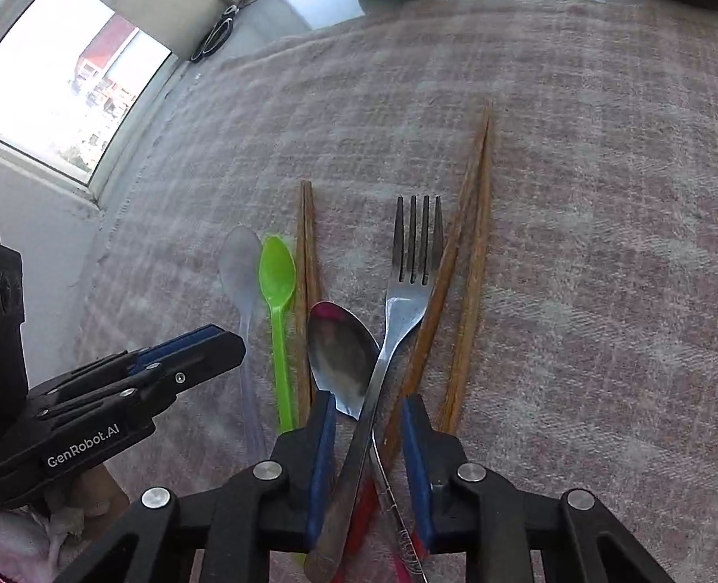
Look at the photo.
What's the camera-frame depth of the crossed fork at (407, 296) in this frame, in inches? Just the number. 6.3
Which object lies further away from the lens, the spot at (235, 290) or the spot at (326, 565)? spot at (235, 290)
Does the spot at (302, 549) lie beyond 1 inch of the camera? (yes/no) yes
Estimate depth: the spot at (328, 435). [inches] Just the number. 3.8
